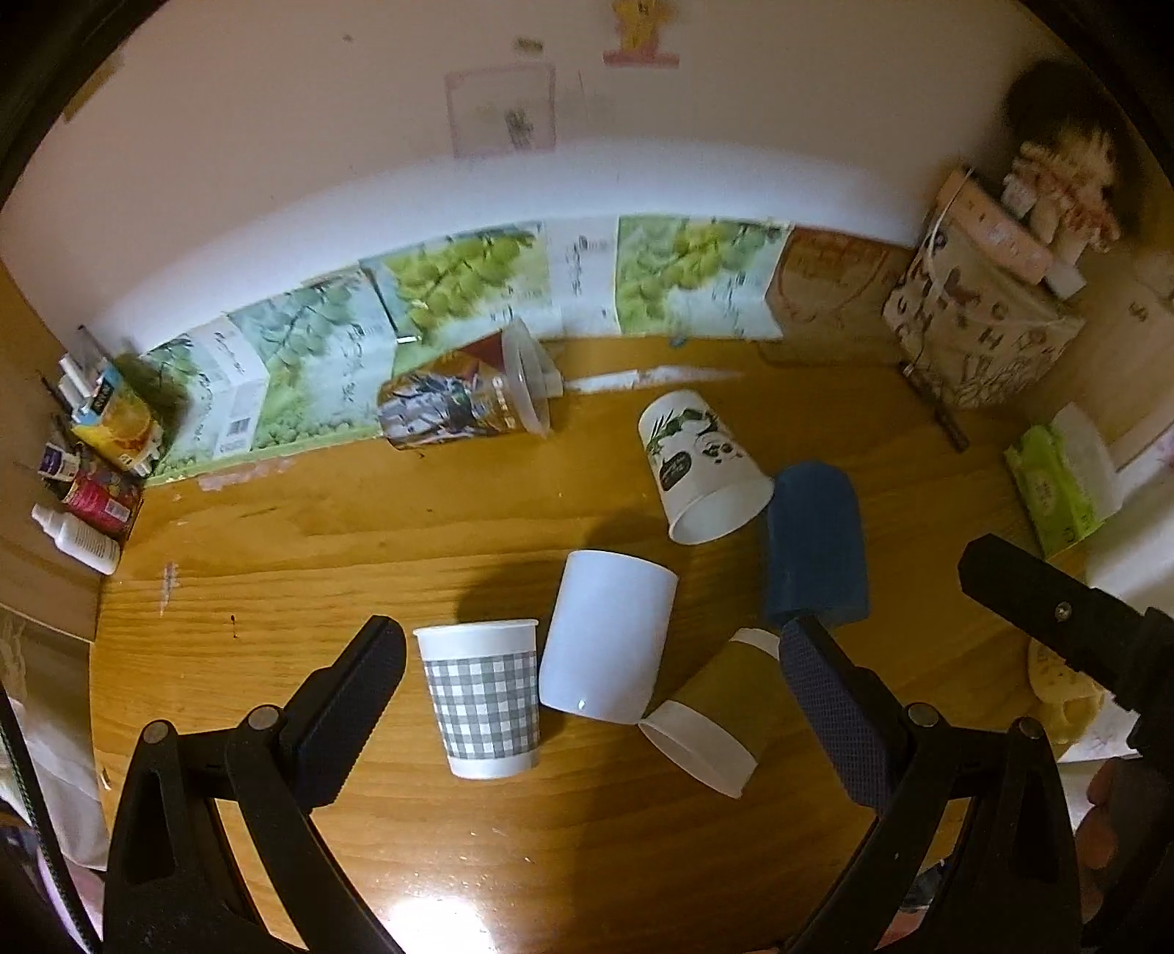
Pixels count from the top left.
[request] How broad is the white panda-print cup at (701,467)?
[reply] 5.9 cm
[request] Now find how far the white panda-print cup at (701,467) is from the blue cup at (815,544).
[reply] 8.4 cm
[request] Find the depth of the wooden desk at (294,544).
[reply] 30.1 cm
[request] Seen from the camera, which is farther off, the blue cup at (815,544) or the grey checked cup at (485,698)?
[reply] the blue cup
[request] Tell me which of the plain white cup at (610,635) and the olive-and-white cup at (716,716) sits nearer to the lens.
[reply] the olive-and-white cup
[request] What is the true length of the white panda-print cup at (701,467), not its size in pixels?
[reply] 10.1 cm
